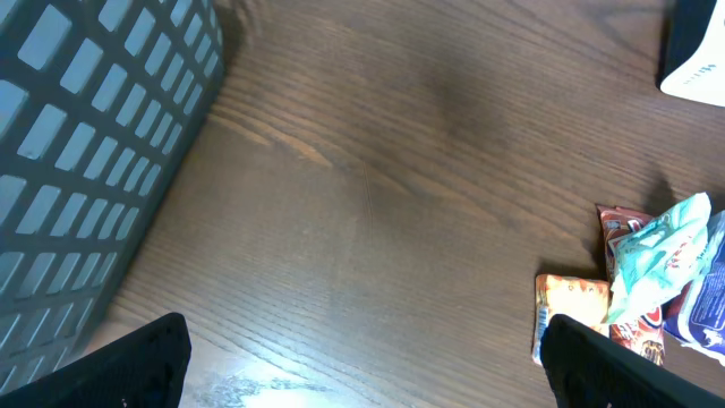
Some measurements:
The separation between the fingertips and the pale green packet measures 0.304 m.
